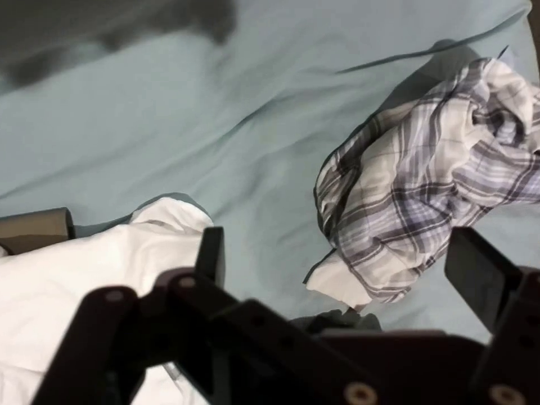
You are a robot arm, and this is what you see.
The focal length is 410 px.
i need the depth for the surface at (514,196)
Report lengths in meters.
0.492 m

Who's closer to the camera, the surface at (176,39) or the surface at (359,152)?
the surface at (176,39)

Camera distance of the surface at (44,43)? Report lengths in meters.
0.382 m

Estimate depth: the surface at (138,91). Report lengths in meters.
0.419 m

I'm trying to tell which is farther from the camera, the surface at (188,76) or the surface at (466,333).
the surface at (466,333)

Measure the surface at (188,76) to the surface at (359,152), straight line. Report lengths in meters.
0.214 m

